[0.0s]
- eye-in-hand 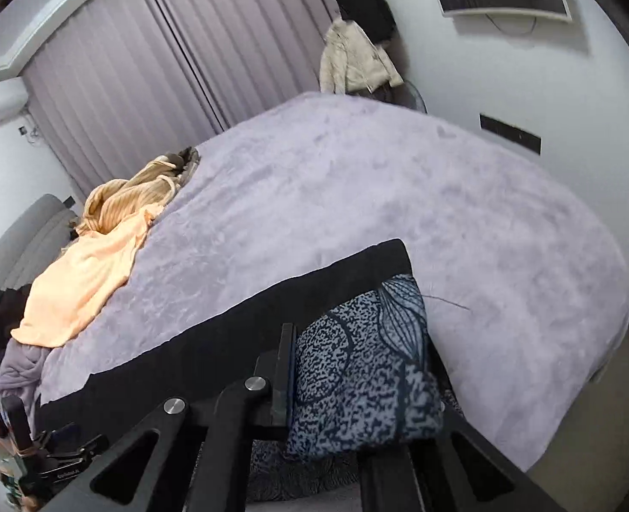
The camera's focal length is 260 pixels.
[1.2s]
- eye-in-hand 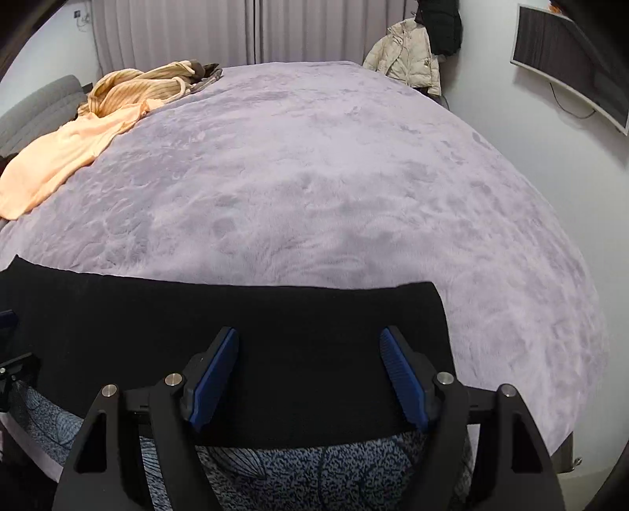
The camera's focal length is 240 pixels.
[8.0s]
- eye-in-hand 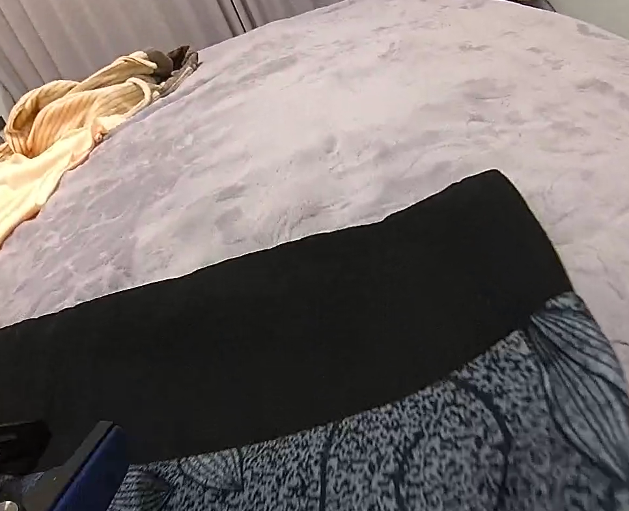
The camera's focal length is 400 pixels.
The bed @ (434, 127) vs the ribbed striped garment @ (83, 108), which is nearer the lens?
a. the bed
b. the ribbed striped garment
a
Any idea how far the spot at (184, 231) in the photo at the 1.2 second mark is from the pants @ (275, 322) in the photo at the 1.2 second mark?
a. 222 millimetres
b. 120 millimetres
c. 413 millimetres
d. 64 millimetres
b
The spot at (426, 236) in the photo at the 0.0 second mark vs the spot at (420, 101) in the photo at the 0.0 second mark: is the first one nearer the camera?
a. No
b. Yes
b
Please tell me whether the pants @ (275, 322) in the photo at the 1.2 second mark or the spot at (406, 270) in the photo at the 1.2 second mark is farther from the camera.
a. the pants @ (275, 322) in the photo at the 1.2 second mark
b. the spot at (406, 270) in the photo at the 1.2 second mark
b
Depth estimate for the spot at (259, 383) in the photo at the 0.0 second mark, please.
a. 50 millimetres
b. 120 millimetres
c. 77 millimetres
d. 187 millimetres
c
